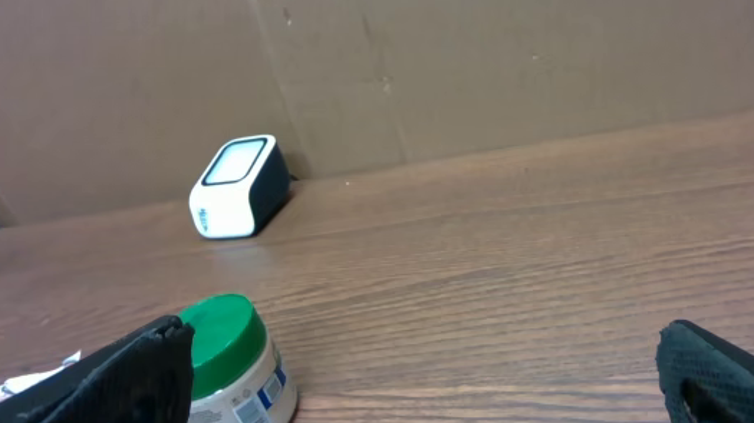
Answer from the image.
fingertips to the jar near <244, 393>, forward component along the tool axis only, in cm? Reply in plain English. -> Estimated 12.3 centimetres.
teleop check: sideways distance from claw to the jar near <244, 393>, in cm? Reply in plain English. -> 11.5 centimetres left, roughly.
Operator here: in the gripper camera, should I jog up or down to aim at the jar near <244, 393>? Reply in plain English. -> Down, toward the jar near <244, 393>.
